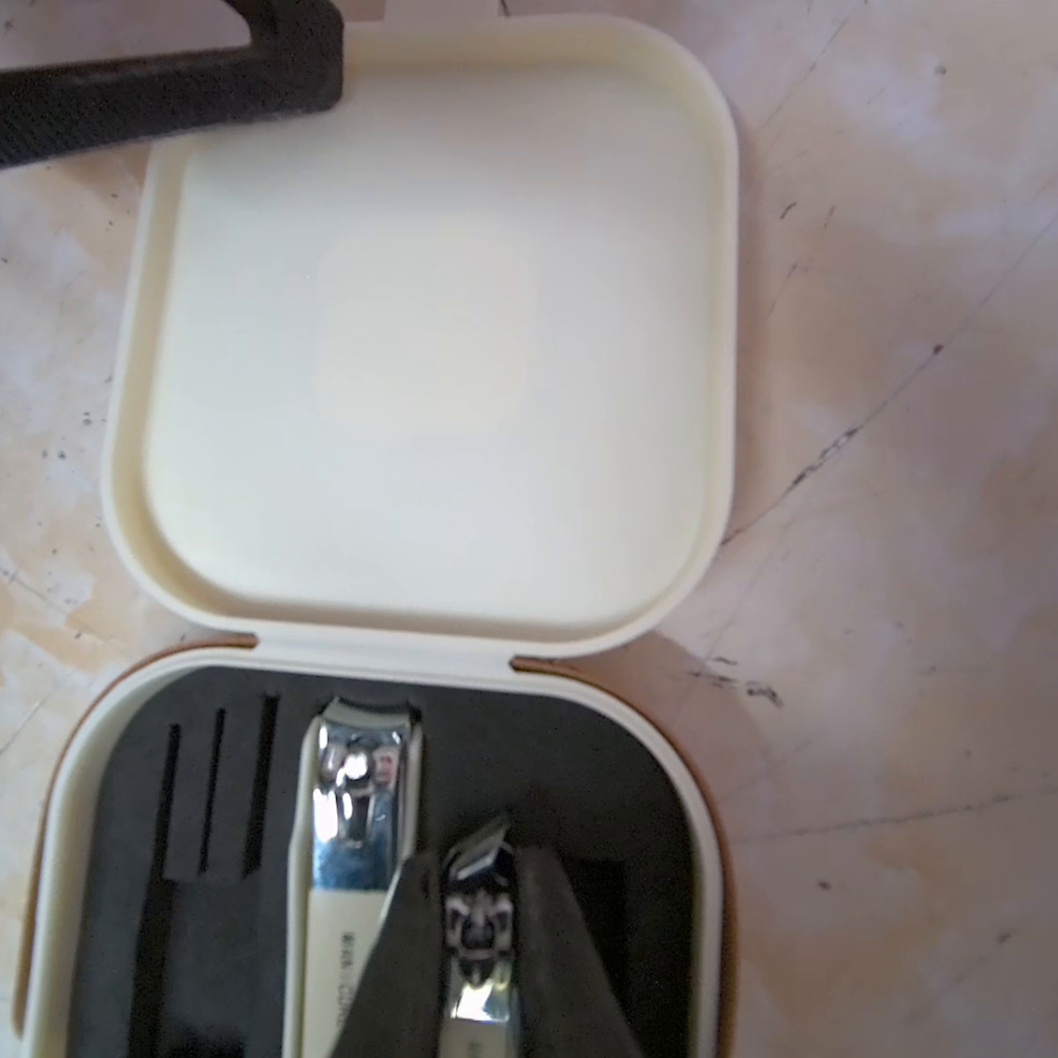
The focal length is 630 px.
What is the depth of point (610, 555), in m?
0.11
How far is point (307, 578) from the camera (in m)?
0.12
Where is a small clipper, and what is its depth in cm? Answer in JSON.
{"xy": [364, 746], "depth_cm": 10.0}
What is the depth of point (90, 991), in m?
0.10
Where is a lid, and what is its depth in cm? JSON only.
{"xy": [426, 380], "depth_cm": 11.7}
